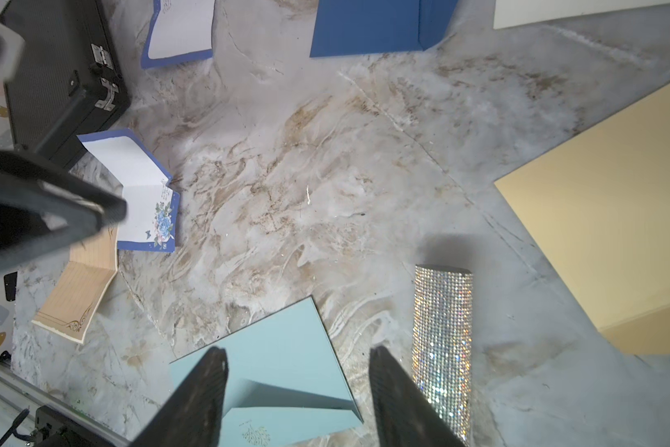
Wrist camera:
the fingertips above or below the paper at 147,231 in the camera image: below
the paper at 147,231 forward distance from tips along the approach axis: 9.8in
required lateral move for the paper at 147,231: left
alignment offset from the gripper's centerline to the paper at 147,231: left 8.1in, down 4.2in
